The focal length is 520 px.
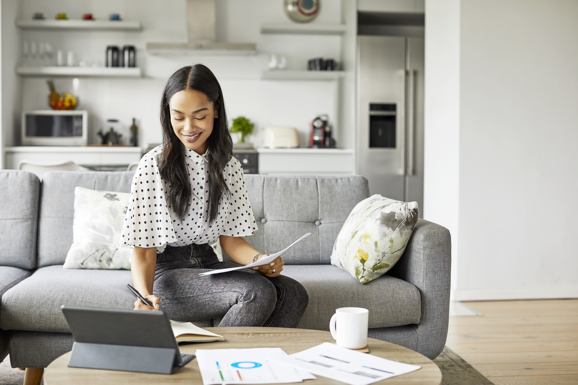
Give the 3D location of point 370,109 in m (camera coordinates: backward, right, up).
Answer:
(-4.96, 0.77, 0.79)

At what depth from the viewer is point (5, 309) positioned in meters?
1.63

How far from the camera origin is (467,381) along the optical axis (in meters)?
1.93

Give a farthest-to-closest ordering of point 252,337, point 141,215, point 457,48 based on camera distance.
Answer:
1. point 457,48
2. point 141,215
3. point 252,337

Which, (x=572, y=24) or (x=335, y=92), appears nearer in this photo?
(x=572, y=24)

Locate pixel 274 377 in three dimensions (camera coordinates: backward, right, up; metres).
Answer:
(-0.90, -0.02, -0.32)

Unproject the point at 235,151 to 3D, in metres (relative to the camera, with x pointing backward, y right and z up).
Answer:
(-4.83, -0.49, 0.38)

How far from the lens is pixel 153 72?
527 centimetres

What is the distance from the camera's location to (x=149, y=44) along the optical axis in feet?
16.0

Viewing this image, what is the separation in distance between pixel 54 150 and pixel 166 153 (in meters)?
3.65

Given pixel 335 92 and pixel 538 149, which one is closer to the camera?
pixel 538 149

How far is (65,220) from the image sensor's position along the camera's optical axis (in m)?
2.16

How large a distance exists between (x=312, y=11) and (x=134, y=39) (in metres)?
1.80

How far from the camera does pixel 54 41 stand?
5.12 metres

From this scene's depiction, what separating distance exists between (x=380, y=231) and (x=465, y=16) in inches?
76.8

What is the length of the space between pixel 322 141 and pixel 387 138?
2.14 feet

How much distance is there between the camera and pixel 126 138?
5.27m

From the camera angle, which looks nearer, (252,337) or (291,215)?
(252,337)

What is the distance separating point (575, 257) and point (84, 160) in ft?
13.0

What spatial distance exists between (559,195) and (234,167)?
244cm

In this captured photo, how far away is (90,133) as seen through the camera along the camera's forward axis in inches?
206

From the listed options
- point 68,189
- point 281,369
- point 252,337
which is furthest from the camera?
point 68,189

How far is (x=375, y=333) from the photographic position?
1.79m
